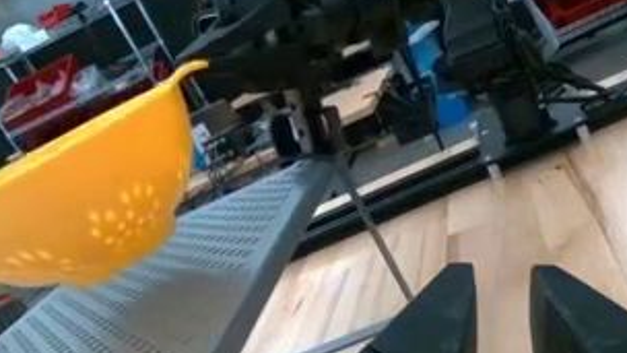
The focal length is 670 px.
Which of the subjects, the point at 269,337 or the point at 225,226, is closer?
the point at 225,226

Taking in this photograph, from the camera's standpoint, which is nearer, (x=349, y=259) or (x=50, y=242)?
(x=50, y=242)

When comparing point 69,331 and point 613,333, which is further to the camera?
point 69,331

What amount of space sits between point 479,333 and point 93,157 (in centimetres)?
27.7

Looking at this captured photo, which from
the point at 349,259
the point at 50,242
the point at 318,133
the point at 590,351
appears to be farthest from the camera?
the point at 349,259

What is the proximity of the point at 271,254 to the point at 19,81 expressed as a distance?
531.6 centimetres

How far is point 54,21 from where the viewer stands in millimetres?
5058

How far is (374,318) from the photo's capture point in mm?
579

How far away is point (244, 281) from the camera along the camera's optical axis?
1.056 ft

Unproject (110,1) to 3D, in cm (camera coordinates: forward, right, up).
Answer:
(501.5, -137.4, 122.0)

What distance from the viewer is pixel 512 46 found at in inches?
26.88

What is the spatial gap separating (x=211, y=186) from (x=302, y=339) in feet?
5.497

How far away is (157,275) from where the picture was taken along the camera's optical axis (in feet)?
1.366

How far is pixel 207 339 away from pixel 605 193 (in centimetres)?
41.3

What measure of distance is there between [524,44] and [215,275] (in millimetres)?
479

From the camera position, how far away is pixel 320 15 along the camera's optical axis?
44.8 cm

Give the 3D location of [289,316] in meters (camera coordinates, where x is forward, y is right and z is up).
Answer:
(0.682, -0.020, -0.140)

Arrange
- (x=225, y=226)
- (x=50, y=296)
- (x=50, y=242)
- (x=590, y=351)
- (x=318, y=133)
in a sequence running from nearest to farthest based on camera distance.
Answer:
(x=590, y=351) < (x=50, y=242) < (x=225, y=226) < (x=318, y=133) < (x=50, y=296)

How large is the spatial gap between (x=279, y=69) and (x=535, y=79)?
14.96 inches

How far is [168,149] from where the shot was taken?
0.365m

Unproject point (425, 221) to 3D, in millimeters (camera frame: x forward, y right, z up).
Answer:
(722, 124, -50)

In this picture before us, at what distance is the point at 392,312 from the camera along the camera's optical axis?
57.2cm

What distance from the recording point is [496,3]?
2.366 ft
